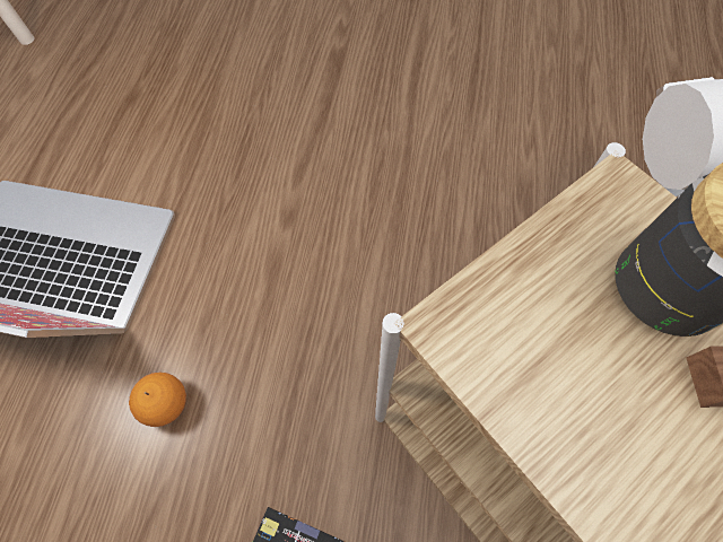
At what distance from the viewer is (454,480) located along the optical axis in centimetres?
62.3

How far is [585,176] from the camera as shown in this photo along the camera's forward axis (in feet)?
1.21

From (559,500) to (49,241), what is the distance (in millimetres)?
797

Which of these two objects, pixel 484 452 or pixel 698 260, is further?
pixel 484 452

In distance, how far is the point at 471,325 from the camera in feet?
1.05

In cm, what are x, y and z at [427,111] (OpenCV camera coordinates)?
(11.8, -28.6, 89.3)

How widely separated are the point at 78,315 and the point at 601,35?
1.05m

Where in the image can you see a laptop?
[73, 260]

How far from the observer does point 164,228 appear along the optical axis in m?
0.78

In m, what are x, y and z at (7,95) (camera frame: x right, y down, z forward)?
(-0.654, -0.325, 0.922)

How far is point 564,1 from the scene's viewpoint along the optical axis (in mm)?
1010

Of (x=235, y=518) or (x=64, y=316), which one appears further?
(x=64, y=316)

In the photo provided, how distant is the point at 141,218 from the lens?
0.79 m

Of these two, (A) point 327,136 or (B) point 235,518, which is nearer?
(B) point 235,518

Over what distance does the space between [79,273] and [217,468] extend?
1.186 ft

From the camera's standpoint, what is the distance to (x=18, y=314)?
0.64 m

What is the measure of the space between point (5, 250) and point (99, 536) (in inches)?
17.89

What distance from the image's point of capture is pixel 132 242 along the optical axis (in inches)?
30.46
